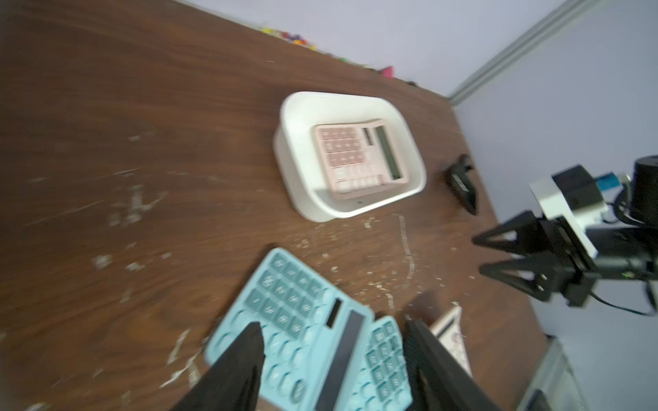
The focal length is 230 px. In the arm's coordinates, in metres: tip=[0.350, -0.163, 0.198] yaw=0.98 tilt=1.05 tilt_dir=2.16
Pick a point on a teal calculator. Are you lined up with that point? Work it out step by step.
Teal calculator: pixel (318, 327)
Where the gripper would land, going straight down: (232, 329)
Offset right in the image ≈ 0.085 m
Offset up in the image ≈ 0.001 m
Image right, in the arm's axes = (cos(yaw), sin(yaw)) = (cos(0.98), sin(0.98)) = (0.557, 0.830)
Image up, in the arm's axes = (-sin(yaw), cos(yaw)) = (-0.830, 0.557)
Move = offset right × image right + offset up × image up = 0.085 × (0.557, 0.830) + 0.001 × (-0.830, 0.557) = (0.047, 0.071) m
New position = tip + move = (0.350, -0.163) + (0.047, 0.071) = (0.397, -0.092) m
Length of the move = √(0.047² + 0.071²) = 0.085 m
Lined up (within 0.02 m)? 0.085 ≥ 0.02, so no
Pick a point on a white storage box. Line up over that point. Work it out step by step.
White storage box: pixel (309, 109)
Where the gripper would land, going straight down: (232, 329)
Offset right in the image ≈ 0.044 m
Offset up in the image ≈ 0.254 m
Image right, in the arm's axes = (cos(yaw), sin(yaw)) = (cos(0.98), sin(0.98)) = (0.557, 0.830)
Image up, in the arm's axes = (-sin(yaw), cos(yaw)) = (-0.830, 0.557)
Move = offset right × image right + offset up × image up = 0.044 × (0.557, 0.830) + 0.254 × (-0.830, 0.557) = (-0.186, 0.178) m
New position = tip + move = (0.350, -0.163) + (-0.186, 0.178) = (0.164, 0.015) m
Length of the move = √((-0.186)² + 0.178²) = 0.257 m
Lined up before the move (within 0.02 m)? 0.257 ≥ 0.02, so no
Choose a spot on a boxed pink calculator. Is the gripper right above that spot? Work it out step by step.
Boxed pink calculator: pixel (345, 150)
Where the gripper would land, going straight down: (232, 329)
Offset right in the image ≈ 0.120 m
Offset up in the image ≈ 0.234 m
Image right, in the arm's axes = (cos(yaw), sin(yaw)) = (cos(0.98), sin(0.98)) = (0.557, 0.830)
Image up, in the arm's axes = (-sin(yaw), cos(yaw)) = (-0.830, 0.557)
Move = offset right × image right + offset up × image up = 0.120 × (0.557, 0.830) + 0.234 × (-0.830, 0.557) = (-0.127, 0.230) m
New position = tip + move = (0.350, -0.163) + (-0.127, 0.230) = (0.223, 0.067) m
Length of the move = √((-0.127)² + 0.230²) = 0.263 m
Lined up (within 0.02 m)? 0.263 ≥ 0.02, so no
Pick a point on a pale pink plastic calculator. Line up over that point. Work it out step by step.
Pale pink plastic calculator: pixel (364, 166)
Where the gripper would land, going straight down: (232, 329)
Offset right in the image ≈ 0.155 m
Offset up in the image ≈ 0.217 m
Image right, in the arm's axes = (cos(yaw), sin(yaw)) = (cos(0.98), sin(0.98)) = (0.557, 0.830)
Image up, in the arm's axes = (-sin(yaw), cos(yaw)) = (-0.830, 0.557)
Move = offset right × image right + offset up × image up = 0.155 × (0.557, 0.830) + 0.217 × (-0.830, 0.557) = (-0.094, 0.250) m
New position = tip + move = (0.350, -0.163) + (-0.094, 0.250) = (0.256, 0.087) m
Length of the move = √((-0.094)² + 0.250²) = 0.267 m
Lined up before the move (within 0.02 m)? 0.267 ≥ 0.02, so no
